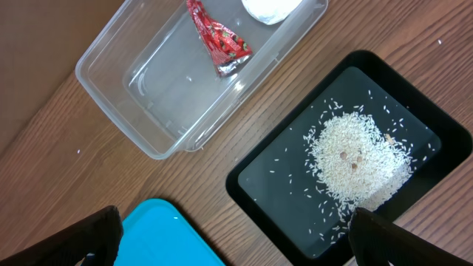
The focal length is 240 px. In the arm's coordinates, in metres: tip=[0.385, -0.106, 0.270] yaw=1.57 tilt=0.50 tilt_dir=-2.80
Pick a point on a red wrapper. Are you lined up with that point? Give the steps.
Red wrapper: at (229, 49)
Going straight down, the gripper lands at: (267, 162)
Error right in the image ≈ -0.056 m
Error up in the image ≈ 0.171 m
Image right, in the arm's axes = (cos(yaw), sin(yaw)) = (cos(1.57), sin(1.57)) = (0.001, 1.000)
Image up, in the arm's axes = (-sin(yaw), cos(yaw)) = (-1.000, 0.001)
Move = error right * image right + error up * image up = -0.056 * (0.001, 1.000) + 0.171 * (-1.000, 0.001) = (-0.171, -0.056) m
New position = tip + move = (0.385, -0.106) + (-0.171, -0.056) = (0.214, -0.162) m
Distance to move = sqrt((-0.171)^2 + (-0.056)^2) = 0.180 m
Lined up (within 0.02 m)? 0.180 >= 0.02, so no
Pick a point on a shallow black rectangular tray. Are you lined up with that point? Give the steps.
Shallow black rectangular tray: at (452, 137)
Going straight down, the gripper lands at: (267, 162)
Error right in the image ≈ 0.244 m
Error up in the image ≈ 0.036 m
Image right, in the arm's axes = (cos(yaw), sin(yaw)) = (cos(1.57), sin(1.57)) = (0.001, 1.000)
Image up, in the arm's axes = (-sin(yaw), cos(yaw)) = (-1.000, 0.001)
Move = error right * image right + error up * image up = 0.244 * (0.001, 1.000) + 0.036 * (-1.000, 0.001) = (-0.036, 0.244) m
New position = tip + move = (0.385, -0.106) + (-0.036, 0.244) = (0.349, 0.138) m
Distance to move = sqrt((-0.036)^2 + 0.244^2) = 0.247 m
Lined up (within 0.02 m)? 0.247 >= 0.02, so no
